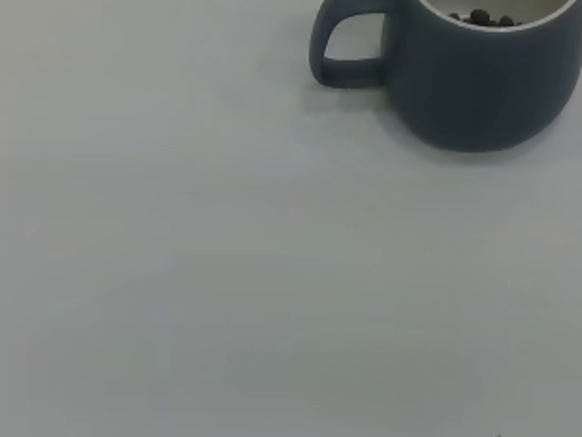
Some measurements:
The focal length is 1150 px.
(1) In this photo, does the point at x=275, y=155 lie less than 20 centimeters from the point the shot was taken from? (yes/no)
Solution: No.
(2) what's the real distance the point at x=317, y=281 to the point at x=136, y=19
In cm, please.
Solution: The 3D distance between the point at x=317, y=281 and the point at x=136, y=19 comes to 18.2 centimeters.
(3) What's the distance to the point at x=204, y=226 from the camera position, in cm?
Solution: The point at x=204, y=226 lies at roughly 54.4 centimeters from the camera.
(4) I want to know how far the point at x=317, y=281 is from the camera. In cm, please.
Solution: The image puts the point at x=317, y=281 at a depth of 52.6 centimeters.
(5) Identify whichever of the point at x=136, y=19 and the point at x=277, y=390 lies farther from the camera.
Solution: Of the point at x=136, y=19 and the point at x=277, y=390, the more remote from the camera is the point at x=136, y=19.
